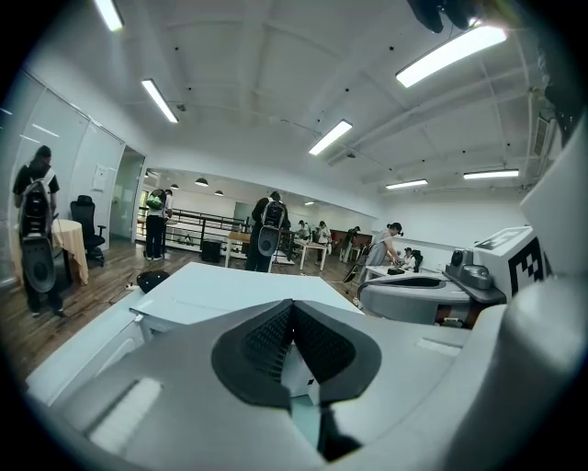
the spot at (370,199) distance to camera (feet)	15.3
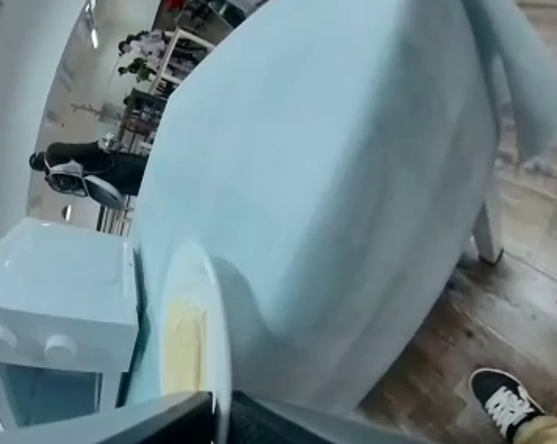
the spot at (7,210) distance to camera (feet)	6.7
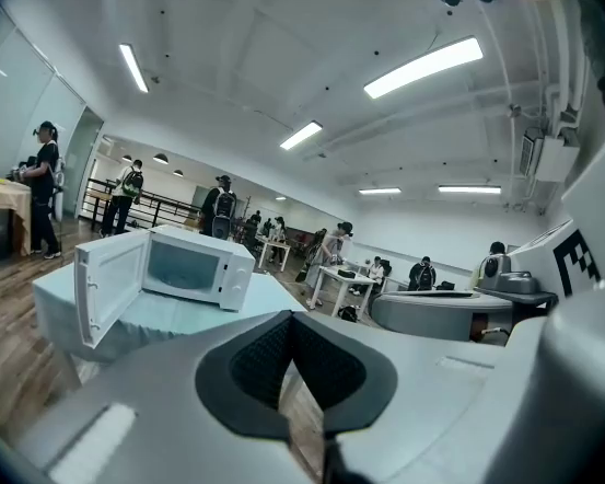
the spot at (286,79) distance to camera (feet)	6.7
